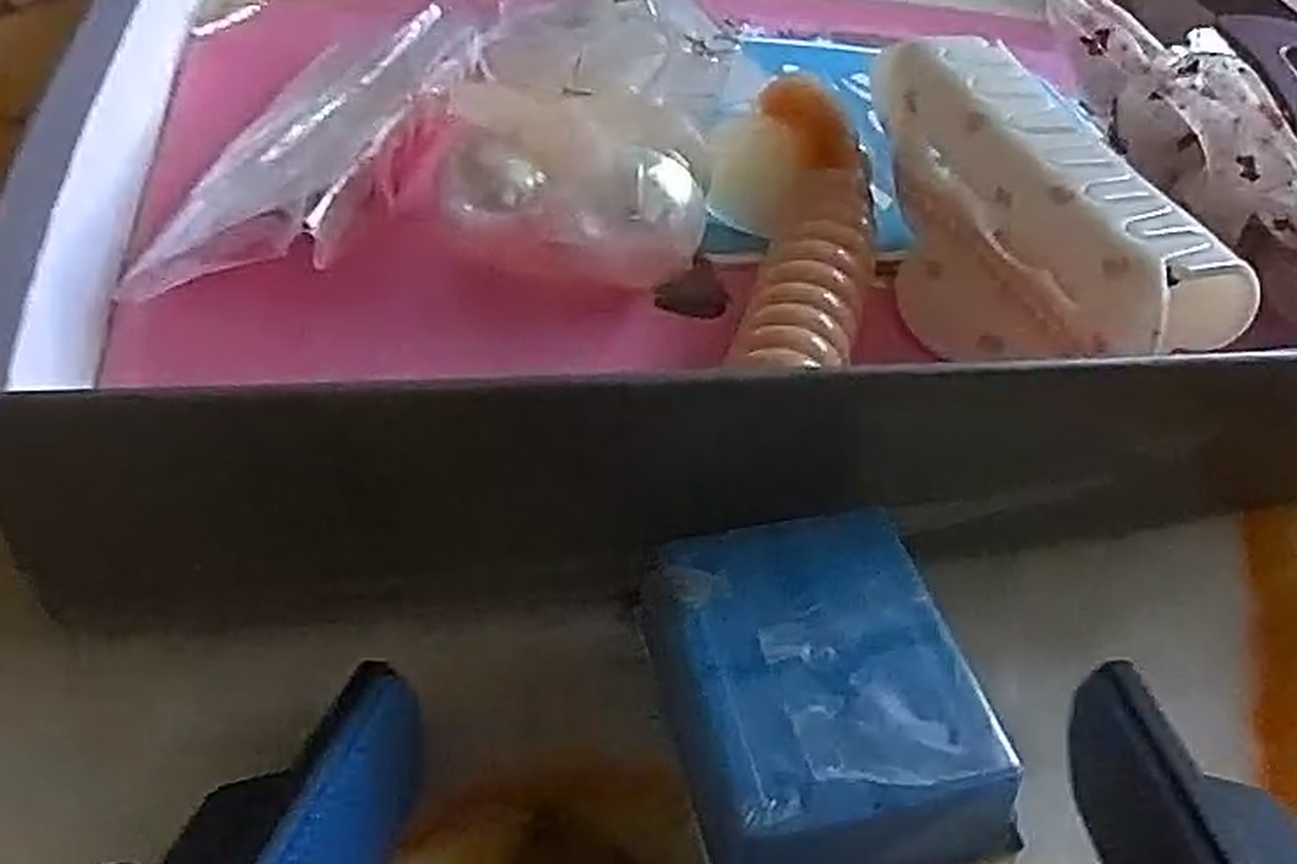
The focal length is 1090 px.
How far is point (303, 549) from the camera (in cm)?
11.3
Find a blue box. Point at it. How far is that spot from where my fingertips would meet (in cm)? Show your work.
Where the fingertips would meet: pixel (734, 696), depth ≈ 13.1 cm
Blue box: pixel (850, 766), depth ≈ 9.8 cm
Ahead = object depth - fingertip depth = 9.8 - 13.1 = -3.3 cm
Right of the fingertips ≈ 1.1 cm
Down from the fingertips ≈ -0.2 cm
Distance = √(ahead² + right² + down²) = √((-3.3)² + 1.1² + (-0.2)²) = 3.5 cm
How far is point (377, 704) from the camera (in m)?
0.104
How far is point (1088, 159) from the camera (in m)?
0.166
